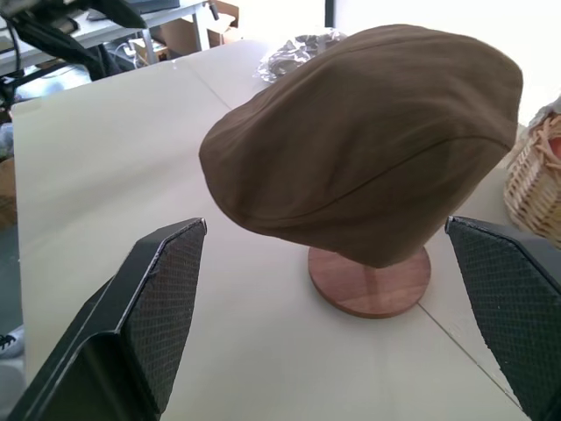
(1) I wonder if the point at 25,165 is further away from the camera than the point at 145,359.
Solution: Yes.
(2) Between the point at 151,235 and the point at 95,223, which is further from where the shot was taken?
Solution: The point at 95,223.
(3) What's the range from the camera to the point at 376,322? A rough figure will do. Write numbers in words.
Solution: Three hundred sixty-eight millimetres.
